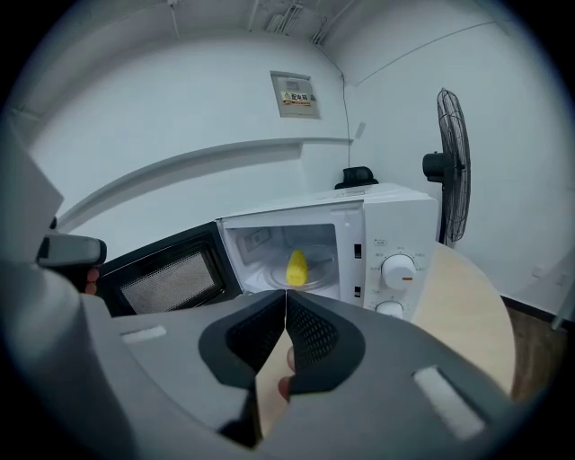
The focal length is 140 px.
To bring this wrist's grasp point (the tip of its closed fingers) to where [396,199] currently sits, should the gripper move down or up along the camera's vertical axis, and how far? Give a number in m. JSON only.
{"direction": "up", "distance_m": 0.081}

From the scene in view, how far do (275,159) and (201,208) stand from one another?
77.9 cm

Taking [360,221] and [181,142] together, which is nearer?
[360,221]

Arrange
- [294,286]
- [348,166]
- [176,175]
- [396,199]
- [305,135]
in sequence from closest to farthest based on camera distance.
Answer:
[396,199], [294,286], [176,175], [305,135], [348,166]

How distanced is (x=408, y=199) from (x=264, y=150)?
1.247 metres

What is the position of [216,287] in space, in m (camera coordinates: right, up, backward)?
(-0.203, -0.177, -0.340)

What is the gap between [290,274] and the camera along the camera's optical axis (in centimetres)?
30.2

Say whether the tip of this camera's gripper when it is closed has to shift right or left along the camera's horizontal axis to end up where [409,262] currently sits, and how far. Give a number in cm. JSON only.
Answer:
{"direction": "right", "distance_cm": 13.9}

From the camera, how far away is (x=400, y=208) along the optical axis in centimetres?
11.6

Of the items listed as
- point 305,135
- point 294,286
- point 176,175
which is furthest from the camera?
point 305,135

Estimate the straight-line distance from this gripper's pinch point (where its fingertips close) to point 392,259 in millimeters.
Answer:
128

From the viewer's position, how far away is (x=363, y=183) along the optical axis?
1.227 meters

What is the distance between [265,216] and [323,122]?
54.58 inches

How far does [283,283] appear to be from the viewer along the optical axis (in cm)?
34.8

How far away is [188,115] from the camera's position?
71.4cm

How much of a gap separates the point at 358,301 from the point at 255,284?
277 mm

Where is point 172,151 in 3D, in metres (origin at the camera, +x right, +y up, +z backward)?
(-0.842, 0.544, -0.735)

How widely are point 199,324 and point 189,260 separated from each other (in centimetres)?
31.4

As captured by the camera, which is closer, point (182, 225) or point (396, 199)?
point (396, 199)

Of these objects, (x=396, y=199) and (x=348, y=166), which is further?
(x=348, y=166)

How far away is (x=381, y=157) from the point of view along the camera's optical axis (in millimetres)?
1111

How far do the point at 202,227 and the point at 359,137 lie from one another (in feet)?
5.402

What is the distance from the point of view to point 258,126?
930mm

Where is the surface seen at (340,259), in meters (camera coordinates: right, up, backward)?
(0.083, -0.053, -0.204)

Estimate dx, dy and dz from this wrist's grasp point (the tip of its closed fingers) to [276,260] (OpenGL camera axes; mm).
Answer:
(-38, -75, -389)

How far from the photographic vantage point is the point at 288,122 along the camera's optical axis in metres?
1.009

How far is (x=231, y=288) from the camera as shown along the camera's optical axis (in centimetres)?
36.2
